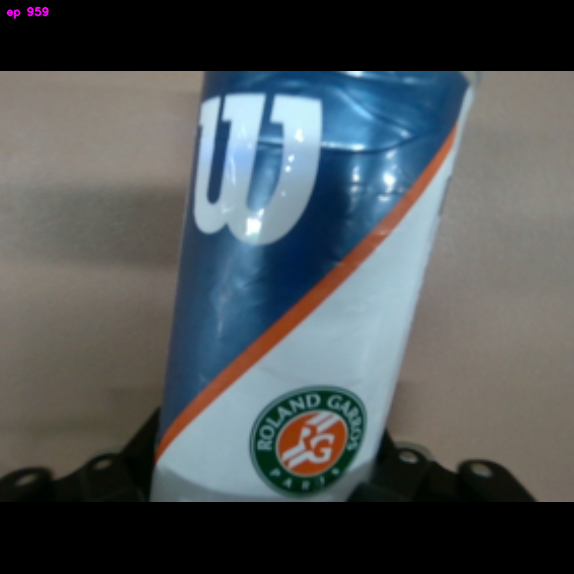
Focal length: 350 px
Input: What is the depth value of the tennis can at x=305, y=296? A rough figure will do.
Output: ~8 cm
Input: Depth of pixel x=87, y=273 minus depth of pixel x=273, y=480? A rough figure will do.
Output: ~6 cm
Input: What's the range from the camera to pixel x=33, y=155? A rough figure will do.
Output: ~14 cm
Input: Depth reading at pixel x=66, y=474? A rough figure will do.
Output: ~16 cm
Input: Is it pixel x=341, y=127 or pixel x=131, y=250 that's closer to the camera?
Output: Pixel x=341, y=127
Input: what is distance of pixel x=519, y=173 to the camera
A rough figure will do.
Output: ~14 cm
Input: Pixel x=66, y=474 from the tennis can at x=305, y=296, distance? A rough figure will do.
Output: ~16 cm
